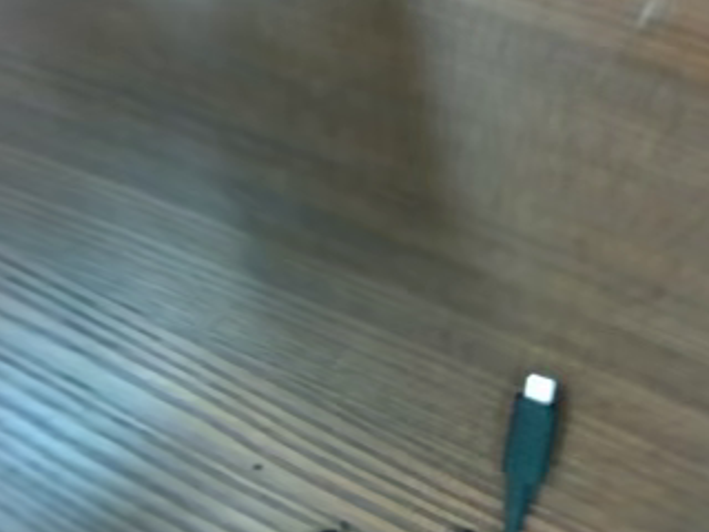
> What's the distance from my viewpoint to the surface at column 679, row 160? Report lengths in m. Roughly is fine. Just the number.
0.18
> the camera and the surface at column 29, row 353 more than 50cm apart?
no
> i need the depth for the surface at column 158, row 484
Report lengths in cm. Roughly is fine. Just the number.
24
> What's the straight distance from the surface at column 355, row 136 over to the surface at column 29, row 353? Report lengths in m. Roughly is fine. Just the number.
0.13
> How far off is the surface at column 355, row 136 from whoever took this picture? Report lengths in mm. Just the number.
202
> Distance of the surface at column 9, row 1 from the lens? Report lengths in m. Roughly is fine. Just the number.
0.23
